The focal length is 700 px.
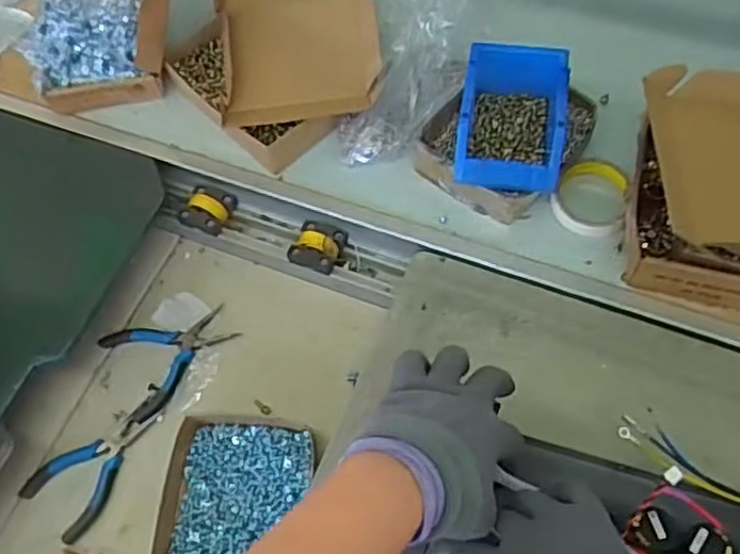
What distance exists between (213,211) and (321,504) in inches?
21.05

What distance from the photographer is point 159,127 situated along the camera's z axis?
858 mm

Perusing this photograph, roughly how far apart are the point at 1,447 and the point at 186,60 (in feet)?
1.622

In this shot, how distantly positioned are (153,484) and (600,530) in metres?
0.483

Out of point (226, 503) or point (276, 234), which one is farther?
point (276, 234)

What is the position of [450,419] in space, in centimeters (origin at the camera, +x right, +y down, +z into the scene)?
(4.9, 8.6, 42.0)

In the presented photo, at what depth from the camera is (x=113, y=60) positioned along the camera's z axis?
0.841m

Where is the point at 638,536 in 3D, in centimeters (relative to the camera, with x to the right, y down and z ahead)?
(18.6, 18.0, 48.2)

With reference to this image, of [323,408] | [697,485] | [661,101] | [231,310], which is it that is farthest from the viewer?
[231,310]

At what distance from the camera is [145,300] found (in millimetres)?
828

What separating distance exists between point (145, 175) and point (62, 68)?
0.184 metres

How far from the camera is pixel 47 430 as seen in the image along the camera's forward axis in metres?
0.759

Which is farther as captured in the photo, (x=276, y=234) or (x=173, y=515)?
(x=276, y=234)

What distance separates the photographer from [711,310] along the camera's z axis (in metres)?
0.699

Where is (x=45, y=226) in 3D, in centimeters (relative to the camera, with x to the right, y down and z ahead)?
(-37.6, -5.9, 80.5)

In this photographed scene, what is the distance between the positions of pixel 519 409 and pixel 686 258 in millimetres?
216

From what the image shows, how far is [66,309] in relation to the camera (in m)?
0.730

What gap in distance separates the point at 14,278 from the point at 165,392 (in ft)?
0.672

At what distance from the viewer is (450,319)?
28.07 inches

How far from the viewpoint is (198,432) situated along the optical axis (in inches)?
29.01

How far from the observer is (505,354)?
70.2cm

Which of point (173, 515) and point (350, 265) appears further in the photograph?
point (350, 265)

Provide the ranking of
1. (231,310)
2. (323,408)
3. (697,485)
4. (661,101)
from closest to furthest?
(697,485) < (661,101) < (323,408) < (231,310)
